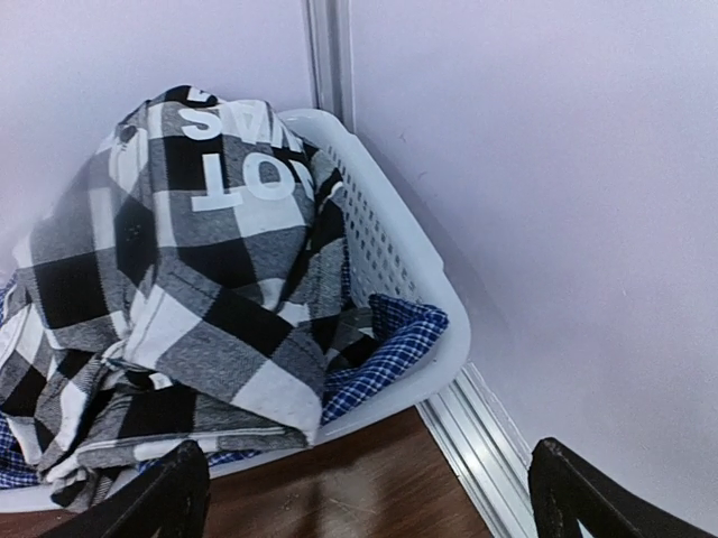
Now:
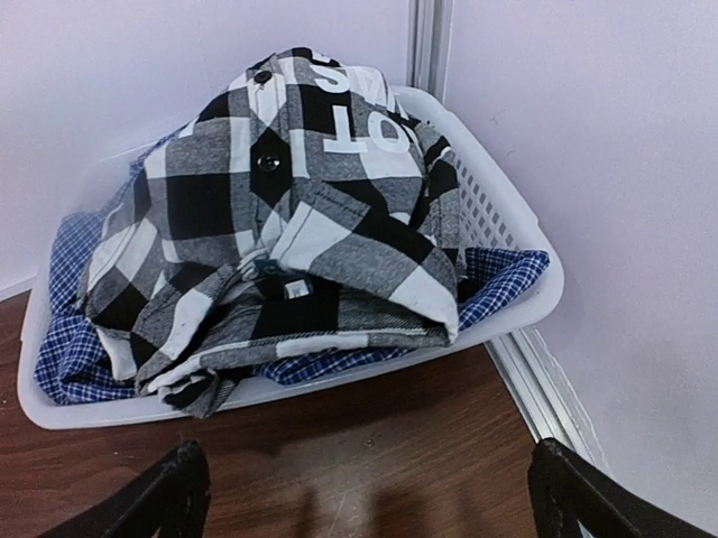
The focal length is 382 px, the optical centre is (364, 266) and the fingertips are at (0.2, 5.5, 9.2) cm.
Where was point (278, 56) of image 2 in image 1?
[149, 104]
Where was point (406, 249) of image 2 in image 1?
[253, 340]
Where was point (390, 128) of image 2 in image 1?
[271, 169]
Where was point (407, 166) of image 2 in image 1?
[288, 214]
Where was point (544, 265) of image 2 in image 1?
[441, 328]
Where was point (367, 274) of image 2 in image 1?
[207, 376]
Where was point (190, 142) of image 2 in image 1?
[51, 225]
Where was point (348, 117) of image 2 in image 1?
[220, 165]
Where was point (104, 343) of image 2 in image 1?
[13, 429]
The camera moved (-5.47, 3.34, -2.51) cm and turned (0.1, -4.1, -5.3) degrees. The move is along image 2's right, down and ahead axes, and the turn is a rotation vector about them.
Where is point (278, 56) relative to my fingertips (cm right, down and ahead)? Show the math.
In image 1: (149, 104)
Lens distortion: too large to triangulate
Depth ≈ 24.3 cm
Right of the camera ≈ -6.2 cm
Down from the camera ≈ -15.3 cm
From the fingertips = (right, down, depth) - fingertips = (-6.2, -15.3, 24.3) - (0.2, 5.5, 9.2) = (-6.4, -20.8, 15.1) cm
Between the fingers? no
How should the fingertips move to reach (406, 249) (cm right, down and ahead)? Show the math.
In image 1: (253, 340)
Lens distortion: small
Corrected for the turn = (253, 340) rotated by (-0.1, 4.1, 5.3) degrees = (276, 330)
Shift in x = 276 - 406 = -130 px
Pixels from centre = 276 - 364 = -88 px
Depth = (focal length · move right - pixels from centre · move ahead) / shift = (382 · (-5.47) - (-88) · (-2.51)) / (-130) = (-2089.54 - 220.88) / (-130) = -2310.42 / (-130) = 17.8 cm
Right of the camera = (x - centre x) · depth / focal length = (406 - 364) · 17.8 / 382 = 2.0 cm
Down from the camera = (y - centre y) · depth / focal length = (249 - 266) · 17.8 / 382 = -0.8 cm
From the fingertips = (right, down, depth) - fingertips = (2.0, -0.8, 17.8) - (0.2, 5.5, 9.2) = (1.8, -6.3, 8.6) cm
Between the fingers? no
